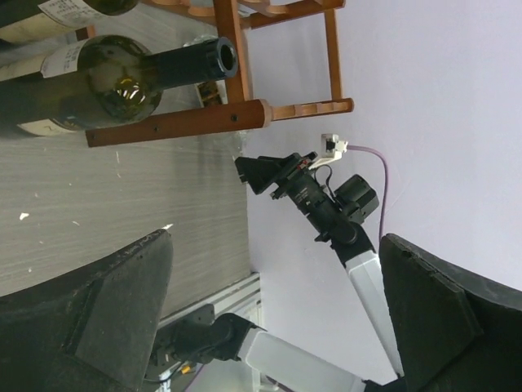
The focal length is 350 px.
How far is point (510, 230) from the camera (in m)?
0.686
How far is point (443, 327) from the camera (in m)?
0.088
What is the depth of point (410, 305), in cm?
11.1
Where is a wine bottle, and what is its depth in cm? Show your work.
Position in the image: (89, 86)
Edge pixels: (92, 39), (105, 127)
Apparent span = √((105 - 92)² + (127 - 39)²) = 89 px
Real span ≈ 7.2 cm
Depth = focal length × real span / apparent span = 350 × 7.2 / 89 = 28.3 cm
